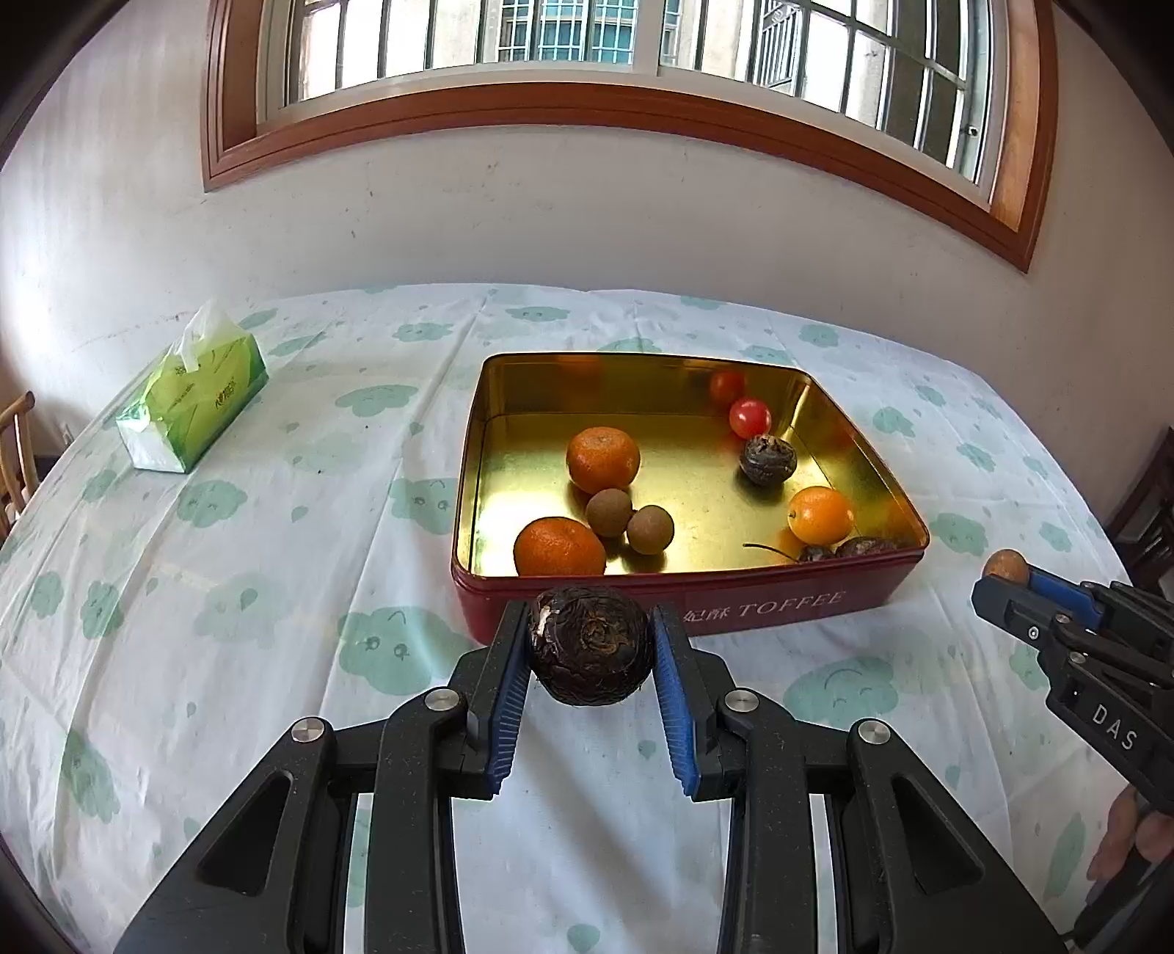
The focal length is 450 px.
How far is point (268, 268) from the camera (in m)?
0.57
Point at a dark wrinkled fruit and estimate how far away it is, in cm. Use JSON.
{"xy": [593, 643], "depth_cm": 10.2}
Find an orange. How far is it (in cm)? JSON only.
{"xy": [601, 455], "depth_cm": 24.4}
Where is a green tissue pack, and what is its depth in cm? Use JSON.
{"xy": [213, 398], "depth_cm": 26.0}
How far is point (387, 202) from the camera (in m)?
0.53
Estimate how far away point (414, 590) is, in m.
0.20
